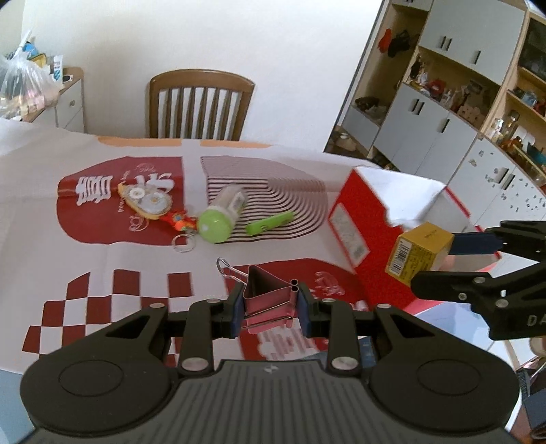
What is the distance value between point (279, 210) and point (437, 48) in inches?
97.30

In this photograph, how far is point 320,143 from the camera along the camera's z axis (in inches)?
55.61

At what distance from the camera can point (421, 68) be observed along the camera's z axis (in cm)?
188.7

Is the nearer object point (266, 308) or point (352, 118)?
point (266, 308)

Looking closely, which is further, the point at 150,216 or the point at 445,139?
the point at 445,139

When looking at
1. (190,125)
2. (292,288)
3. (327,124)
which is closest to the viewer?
(292,288)

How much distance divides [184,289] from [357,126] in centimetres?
300.4

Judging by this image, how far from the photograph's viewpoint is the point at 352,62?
1063 millimetres

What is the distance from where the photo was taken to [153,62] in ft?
2.669

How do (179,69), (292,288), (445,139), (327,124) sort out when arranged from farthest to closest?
(445,139) → (327,124) → (179,69) → (292,288)

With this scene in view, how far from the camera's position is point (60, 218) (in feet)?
0.921

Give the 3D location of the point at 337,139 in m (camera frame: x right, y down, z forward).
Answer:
(0.755, -0.984, 2.687)

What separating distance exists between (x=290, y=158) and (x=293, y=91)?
77.3 centimetres

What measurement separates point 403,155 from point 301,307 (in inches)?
100.46

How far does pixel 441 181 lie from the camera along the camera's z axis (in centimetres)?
181.8

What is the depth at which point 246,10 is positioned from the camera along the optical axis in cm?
76.4

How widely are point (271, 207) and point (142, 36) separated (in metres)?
0.943

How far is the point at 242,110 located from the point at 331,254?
93.4cm

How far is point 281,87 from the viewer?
109.1 centimetres

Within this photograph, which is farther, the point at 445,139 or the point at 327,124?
the point at 445,139

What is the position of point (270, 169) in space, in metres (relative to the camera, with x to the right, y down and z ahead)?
(0.000, -0.113, 0.489)

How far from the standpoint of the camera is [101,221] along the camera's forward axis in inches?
11.79

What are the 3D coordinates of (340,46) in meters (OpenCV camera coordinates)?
(0.340, -0.881, 0.987)
